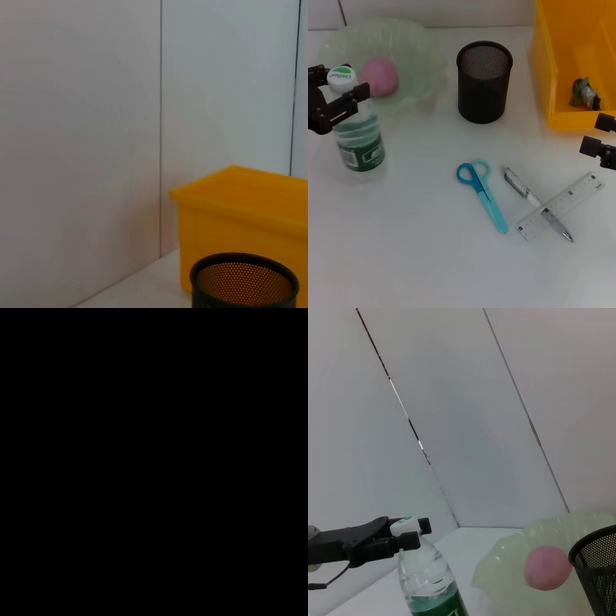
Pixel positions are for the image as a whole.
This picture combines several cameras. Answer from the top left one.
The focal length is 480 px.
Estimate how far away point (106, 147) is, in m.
0.527
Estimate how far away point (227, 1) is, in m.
0.682
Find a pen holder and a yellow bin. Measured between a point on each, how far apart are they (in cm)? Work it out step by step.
Pen holder: at (242, 284), depth ≈ 41.1 cm
Yellow bin: at (281, 230), depth ≈ 44.7 cm
Offset in the image plane ≈ 5.7 cm
Depth offset = 44.7 − 41.1 = 3.6 cm
Straight-line distance = √(offset in the image plane² + depth offset²) = √(5.7² + 3.6²) = 6.7 cm
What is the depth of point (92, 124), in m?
0.506
